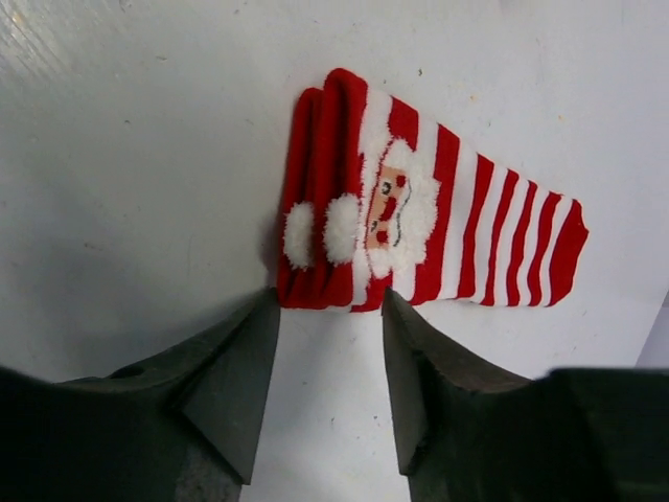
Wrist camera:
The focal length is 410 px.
<question>How far from the camera would you say the sock is in millimetres? Return JSON.</question>
<answer>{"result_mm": 166}</answer>
<question>Which direction and how far sideways to align the fingertips with the sock in millimetres? Return JSON. Positive means right.</question>
<answer>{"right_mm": 25}</answer>
